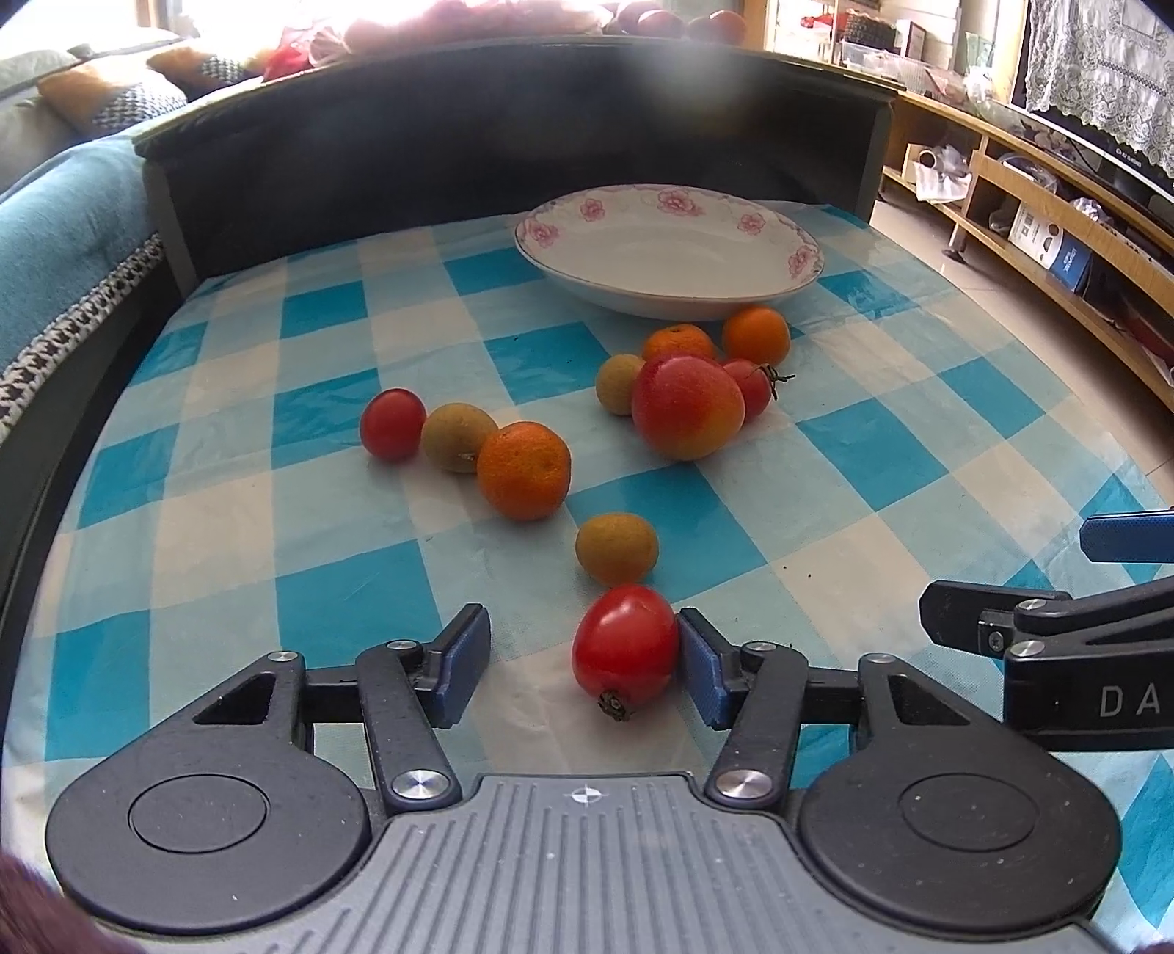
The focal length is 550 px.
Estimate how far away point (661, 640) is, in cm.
14.0
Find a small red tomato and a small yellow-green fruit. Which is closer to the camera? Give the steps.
Small red tomato: at (625, 643), depth ~ 13.7 cm
Small yellow-green fruit: at (617, 548), depth ~ 16.7 cm
Comparison: 13.7 < 16.7
Closer to the camera: small red tomato
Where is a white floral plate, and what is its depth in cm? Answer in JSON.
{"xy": [670, 253], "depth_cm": 32.5}
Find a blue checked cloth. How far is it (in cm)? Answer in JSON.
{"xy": [230, 528], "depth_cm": 18.2}
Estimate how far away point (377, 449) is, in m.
0.20
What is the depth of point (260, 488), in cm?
19.6
